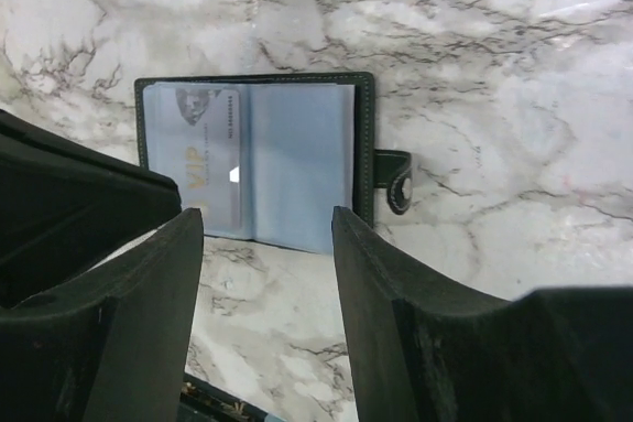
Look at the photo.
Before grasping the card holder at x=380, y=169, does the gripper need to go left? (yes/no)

no

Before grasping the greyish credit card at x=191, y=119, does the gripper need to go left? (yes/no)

yes

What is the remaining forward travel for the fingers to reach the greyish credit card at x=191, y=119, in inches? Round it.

4

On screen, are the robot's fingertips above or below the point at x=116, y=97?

below

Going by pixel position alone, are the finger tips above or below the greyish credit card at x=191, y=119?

below

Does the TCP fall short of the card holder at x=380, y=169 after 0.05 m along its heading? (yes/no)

yes

